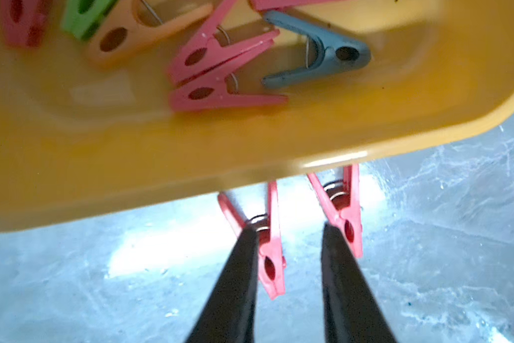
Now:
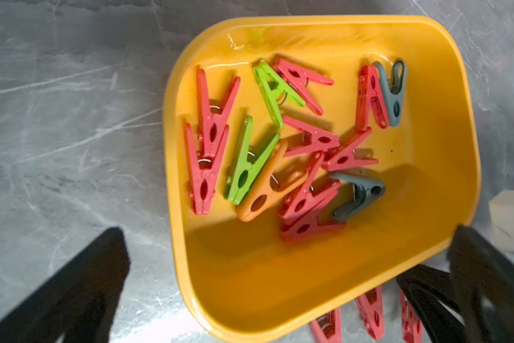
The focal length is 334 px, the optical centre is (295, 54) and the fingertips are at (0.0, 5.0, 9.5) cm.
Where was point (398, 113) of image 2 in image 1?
out of view
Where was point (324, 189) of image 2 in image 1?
[246, 38]
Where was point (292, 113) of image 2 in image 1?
out of view
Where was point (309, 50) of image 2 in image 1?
out of view
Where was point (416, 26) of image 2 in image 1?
out of view
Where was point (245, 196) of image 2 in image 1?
[92, 27]
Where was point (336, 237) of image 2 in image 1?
[264, 117]
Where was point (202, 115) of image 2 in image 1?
out of view
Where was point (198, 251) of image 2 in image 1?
[13, 99]
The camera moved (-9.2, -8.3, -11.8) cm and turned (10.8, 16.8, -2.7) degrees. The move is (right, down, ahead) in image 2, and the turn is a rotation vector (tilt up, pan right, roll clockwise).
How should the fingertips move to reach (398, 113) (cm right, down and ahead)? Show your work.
In image 1: out of view, so can't triangulate
Depth by eye ≈ 30.9 cm
Right of the camera ≈ 9.5 cm
Down from the camera ≈ 5.1 cm
From the fingertips = (right, down, depth) − fingertips = (9.5, 5.1, 30.9) − (0.0, 5.0, 9.5) = (9.5, 0.1, 21.4) cm
Between the fingers? no
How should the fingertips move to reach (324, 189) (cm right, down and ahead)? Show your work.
In image 1: (246, 38)
Lens distortion: small
With the camera's turn undone = (246, 38) rotated by (-10.8, -16.8, 2.7) degrees = (136, 98)
Disparity in x = 136 − 324 = -188 px
Pixels from centre = 136 − 295 = -159 px
Depth = (focal length × move right − pixels from centre × move ahead) / disparity = (334 × (-9.2) − (-159) × (-11.8)) / (-188) = (-3072.8 − 1876.2) / (-188) = -4949 / (-188) = 26.3 cm
Right of the camera ≈ 2.3 cm
Down from the camera ≈ 9.9 cm
From the fingertips = (right, down, depth) − fingertips = (2.3, 9.9, 26.3) − (0.0, 5.0, 9.5) = (2.3, 4.9, 16.8) cm
Between the fingers? no
